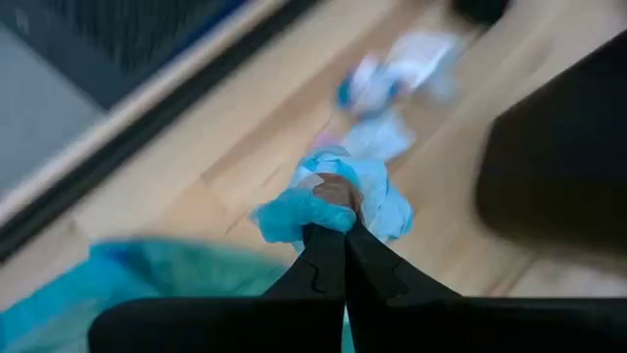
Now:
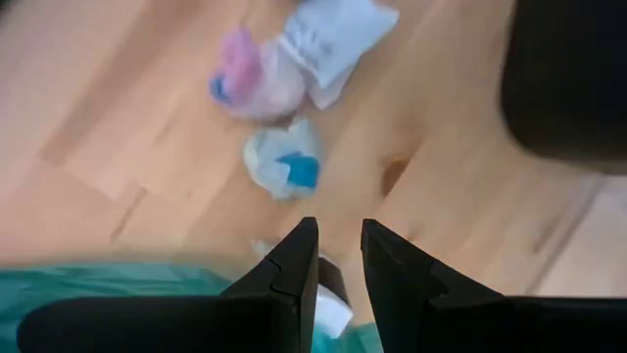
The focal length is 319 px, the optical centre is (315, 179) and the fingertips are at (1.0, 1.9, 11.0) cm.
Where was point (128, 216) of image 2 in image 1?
[235, 224]
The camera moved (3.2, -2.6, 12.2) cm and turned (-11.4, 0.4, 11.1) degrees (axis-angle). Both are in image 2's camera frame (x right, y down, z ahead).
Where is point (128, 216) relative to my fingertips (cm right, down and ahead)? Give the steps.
Match in image 1: (235, 224)
Lens distortion: small
Without the rotation = (235, 224) rotated by (11.4, -0.4, -11.1) degrees = (238, 175)
Disparity in x = 238 − 128 = 110 px
Pixels from centre = 238 − 315 = -77 px
Depth = (focal length × move right − pixels from centre × move ahead) ÷ disparity = (319 × 3.2 − (-77) × 12.2) ÷ 110 = (1020.8 − (-939.4)) ÷ 110 = 1960.2 ÷ 110 = 17.8 cm
Right of the camera ≈ -10.6 cm
Down from the camera ≈ 2.1 cm
From the fingertips = (right, down, depth) − fingertips = (-10.6, 2.1, 17.8) − (1.0, 1.9, 11.0) = (-11.6, 0.2, 6.8) cm
If I closed now, would that point be between the fingertips? no
